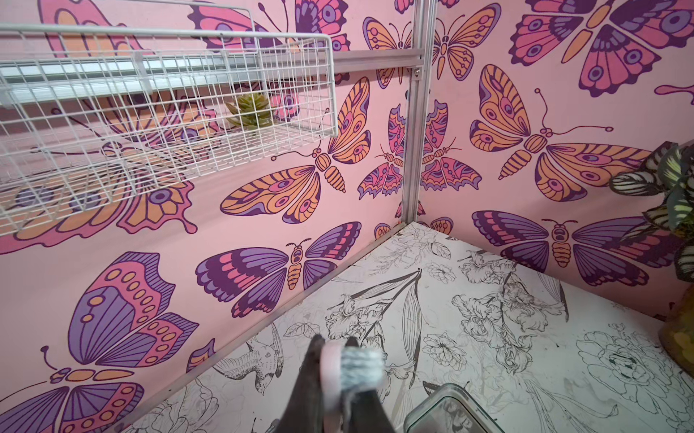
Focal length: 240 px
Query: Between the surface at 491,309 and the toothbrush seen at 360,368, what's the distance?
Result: 482 mm
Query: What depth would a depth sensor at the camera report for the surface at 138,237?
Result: 317 mm
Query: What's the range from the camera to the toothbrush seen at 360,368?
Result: 75 mm
